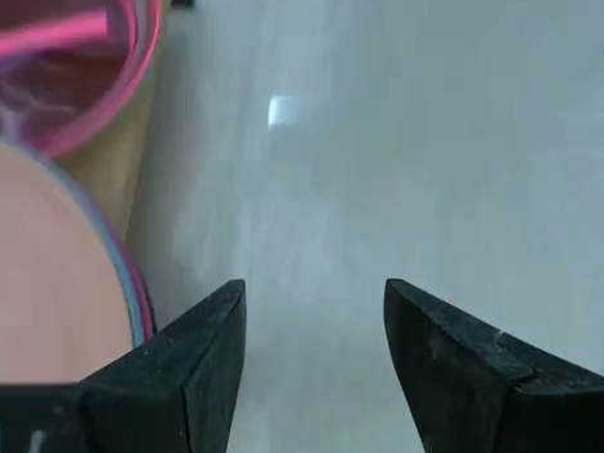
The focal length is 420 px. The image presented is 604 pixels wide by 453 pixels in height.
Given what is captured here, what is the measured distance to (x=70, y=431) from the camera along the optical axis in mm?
35

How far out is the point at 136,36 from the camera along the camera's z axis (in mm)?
210

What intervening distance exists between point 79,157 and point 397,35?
0.215 m

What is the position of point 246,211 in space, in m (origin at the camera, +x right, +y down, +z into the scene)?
(-0.034, -0.009, 0.253)

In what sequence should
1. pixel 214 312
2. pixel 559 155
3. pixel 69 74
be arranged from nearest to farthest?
1. pixel 214 312
2. pixel 69 74
3. pixel 559 155

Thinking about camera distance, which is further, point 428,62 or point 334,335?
point 428,62

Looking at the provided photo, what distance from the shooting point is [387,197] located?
0.842ft

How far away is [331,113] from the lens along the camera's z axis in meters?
0.271

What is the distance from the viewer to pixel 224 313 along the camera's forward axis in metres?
0.082

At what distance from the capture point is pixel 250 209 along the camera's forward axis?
0.253m

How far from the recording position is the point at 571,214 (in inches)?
10.05

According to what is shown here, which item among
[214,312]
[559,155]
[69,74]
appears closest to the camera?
[214,312]

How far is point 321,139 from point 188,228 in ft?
0.327

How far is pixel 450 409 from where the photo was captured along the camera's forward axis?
0.248ft

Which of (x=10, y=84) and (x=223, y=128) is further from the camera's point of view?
(x=223, y=128)

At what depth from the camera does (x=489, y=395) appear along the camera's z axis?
0.211 feet

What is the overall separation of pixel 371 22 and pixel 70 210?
0.232 meters

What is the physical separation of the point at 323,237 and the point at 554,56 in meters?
0.196

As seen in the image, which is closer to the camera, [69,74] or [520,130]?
[69,74]

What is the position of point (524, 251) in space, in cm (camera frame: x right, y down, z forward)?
(12.9, 1.5, 24.8)

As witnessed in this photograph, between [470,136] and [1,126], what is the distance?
26.8cm

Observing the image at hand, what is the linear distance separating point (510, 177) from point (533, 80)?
0.071m

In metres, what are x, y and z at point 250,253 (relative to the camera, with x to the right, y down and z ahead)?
(-0.031, 0.016, 0.246)
